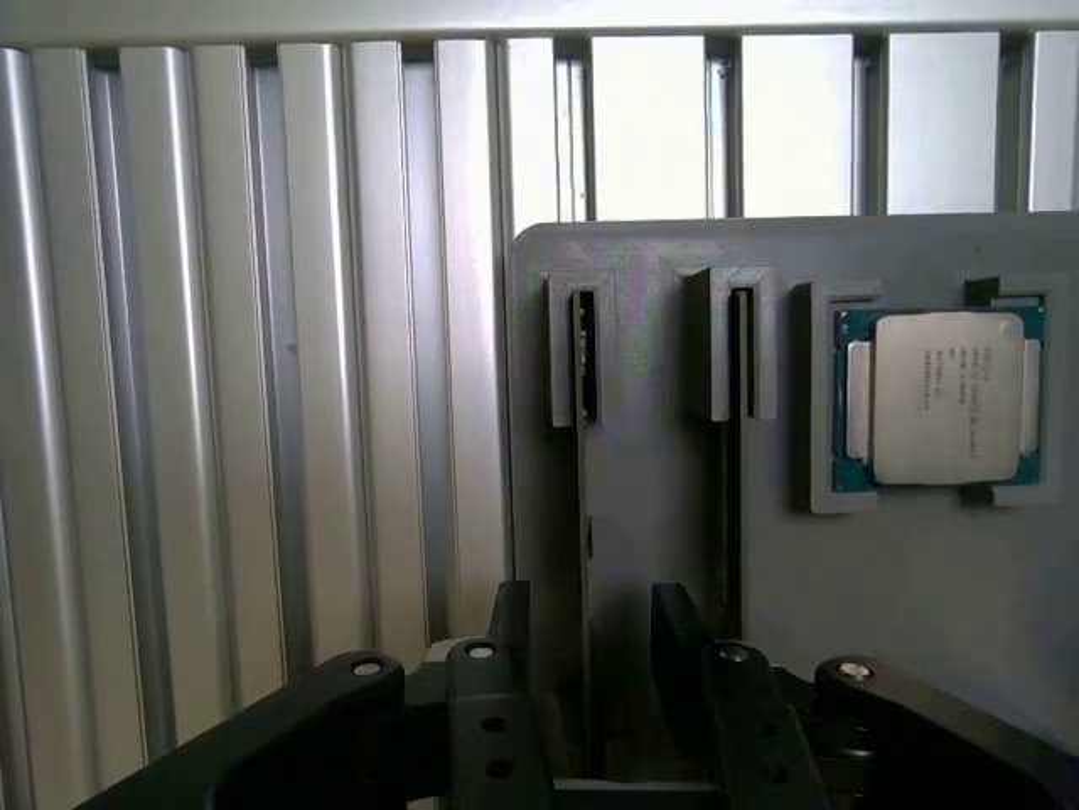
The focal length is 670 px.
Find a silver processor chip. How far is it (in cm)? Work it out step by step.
Position in the image: (946, 367)
Edge pixels: (947, 313), (947, 483)
Span in the image = 483 − 313 = 170 px
Actual span ≈ 4.2 cm
Distance = focal length × actual span / span in the image = 670 × 4.2 / 170 = 16.6 cm
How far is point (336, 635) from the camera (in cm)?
18.3
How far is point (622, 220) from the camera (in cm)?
16.9
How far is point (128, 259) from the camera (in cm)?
17.5
